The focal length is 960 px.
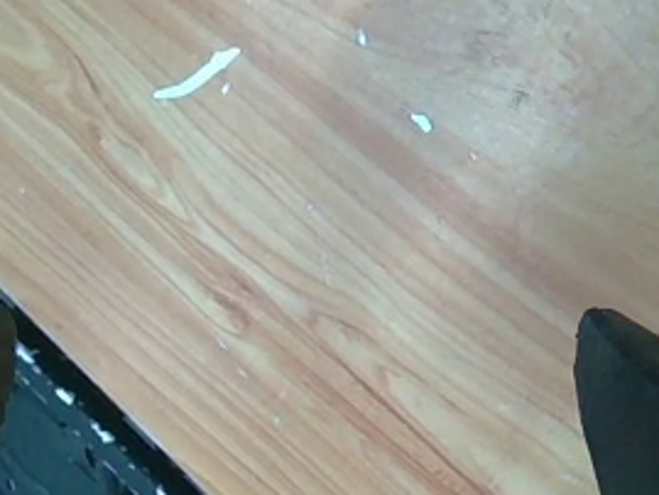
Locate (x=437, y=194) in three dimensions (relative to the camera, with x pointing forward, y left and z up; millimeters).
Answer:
(232, -26, 13)

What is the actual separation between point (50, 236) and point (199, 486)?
3.69 inches

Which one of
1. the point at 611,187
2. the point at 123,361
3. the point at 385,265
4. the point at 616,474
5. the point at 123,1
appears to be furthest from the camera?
the point at 123,361

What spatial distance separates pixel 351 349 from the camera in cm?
25.4

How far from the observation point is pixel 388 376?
0.821ft

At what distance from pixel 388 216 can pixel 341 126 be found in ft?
0.086

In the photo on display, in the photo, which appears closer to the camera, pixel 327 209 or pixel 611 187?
pixel 611 187

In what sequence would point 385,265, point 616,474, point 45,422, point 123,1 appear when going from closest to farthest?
point 616,474 → point 385,265 → point 123,1 → point 45,422

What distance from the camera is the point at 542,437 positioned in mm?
229

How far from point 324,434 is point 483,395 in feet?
0.168

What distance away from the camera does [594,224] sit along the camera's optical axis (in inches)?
8.35

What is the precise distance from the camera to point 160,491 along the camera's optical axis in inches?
12.07

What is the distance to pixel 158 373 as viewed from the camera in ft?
0.971

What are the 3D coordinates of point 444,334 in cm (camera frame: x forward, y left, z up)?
(23.8, -2.9, -2.1)

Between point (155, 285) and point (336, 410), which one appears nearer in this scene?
point (336, 410)

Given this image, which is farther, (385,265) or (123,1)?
(123,1)

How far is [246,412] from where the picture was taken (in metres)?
0.279

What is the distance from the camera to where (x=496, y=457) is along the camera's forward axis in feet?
0.778

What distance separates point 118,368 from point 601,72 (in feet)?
0.585

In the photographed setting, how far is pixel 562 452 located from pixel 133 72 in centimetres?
15.9

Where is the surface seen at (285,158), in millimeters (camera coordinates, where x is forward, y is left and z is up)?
(255, 12, 24)

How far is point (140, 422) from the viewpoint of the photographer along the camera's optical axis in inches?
11.97

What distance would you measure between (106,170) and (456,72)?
12.1 cm
